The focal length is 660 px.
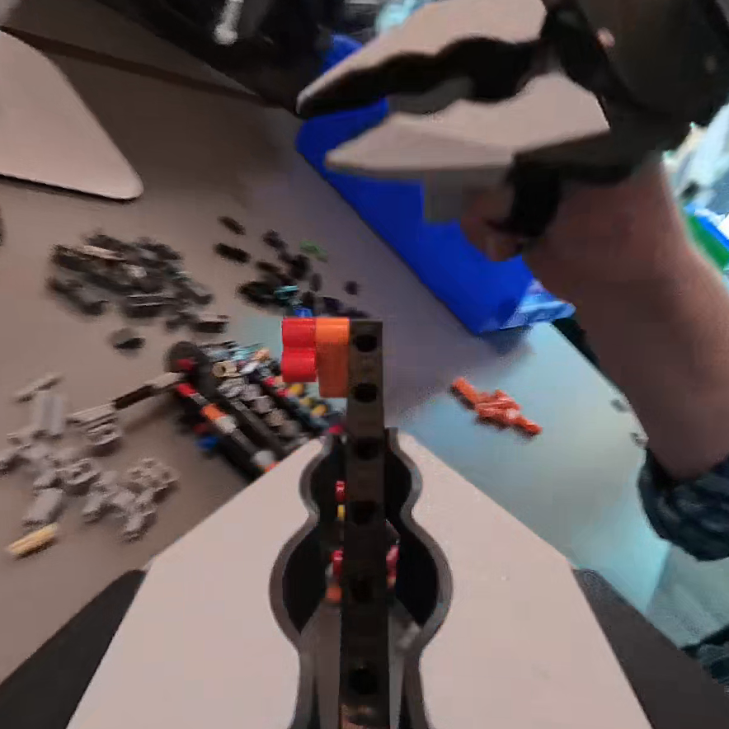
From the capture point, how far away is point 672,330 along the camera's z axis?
358mm

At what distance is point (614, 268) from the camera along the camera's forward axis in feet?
1.087

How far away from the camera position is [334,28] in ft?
2.473

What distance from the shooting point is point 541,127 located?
0.842ft

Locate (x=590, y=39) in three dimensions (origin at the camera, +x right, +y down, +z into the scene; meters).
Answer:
(0.084, -0.112, 0.278)

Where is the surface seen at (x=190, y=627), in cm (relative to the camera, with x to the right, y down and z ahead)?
(-2.2, 3.4, 7.9)

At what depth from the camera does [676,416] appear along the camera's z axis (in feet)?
1.276

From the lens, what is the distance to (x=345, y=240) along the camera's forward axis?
620mm

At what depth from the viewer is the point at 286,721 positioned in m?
0.065

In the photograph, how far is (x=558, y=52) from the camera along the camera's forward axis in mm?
293
